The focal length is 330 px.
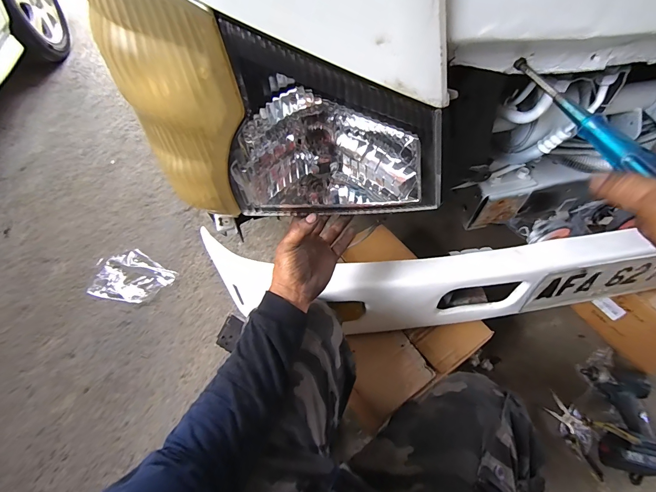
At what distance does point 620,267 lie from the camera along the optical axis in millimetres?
693

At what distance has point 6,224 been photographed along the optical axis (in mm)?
1220

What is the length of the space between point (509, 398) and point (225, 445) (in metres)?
0.423

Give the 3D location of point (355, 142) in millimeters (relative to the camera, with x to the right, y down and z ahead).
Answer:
(39, -149, 476)

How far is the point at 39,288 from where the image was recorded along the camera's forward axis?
105.3 centimetres

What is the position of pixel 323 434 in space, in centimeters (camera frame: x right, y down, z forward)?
(-0.7, 28.4, 50.0)

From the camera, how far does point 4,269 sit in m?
1.090

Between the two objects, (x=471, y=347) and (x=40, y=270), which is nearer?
(x=471, y=347)

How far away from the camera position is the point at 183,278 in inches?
42.70

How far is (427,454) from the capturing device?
460 mm

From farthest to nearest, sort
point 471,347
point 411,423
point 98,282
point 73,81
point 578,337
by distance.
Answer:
point 73,81 > point 98,282 > point 578,337 > point 471,347 > point 411,423

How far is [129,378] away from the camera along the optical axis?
905 millimetres

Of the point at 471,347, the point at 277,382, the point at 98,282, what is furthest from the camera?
the point at 98,282

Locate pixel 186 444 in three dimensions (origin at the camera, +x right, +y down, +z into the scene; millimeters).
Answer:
(-149, 210, 351)

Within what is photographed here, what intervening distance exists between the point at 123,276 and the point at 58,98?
1.248 meters

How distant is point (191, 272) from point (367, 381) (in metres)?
0.686

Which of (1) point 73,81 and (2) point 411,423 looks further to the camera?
(1) point 73,81

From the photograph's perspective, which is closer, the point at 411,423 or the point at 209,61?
the point at 209,61

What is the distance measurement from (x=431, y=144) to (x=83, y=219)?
1.326m

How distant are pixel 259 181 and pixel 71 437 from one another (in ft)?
2.821

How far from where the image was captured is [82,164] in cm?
141.2

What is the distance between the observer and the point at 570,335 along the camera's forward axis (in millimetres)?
972

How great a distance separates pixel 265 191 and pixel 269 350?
21.6 cm
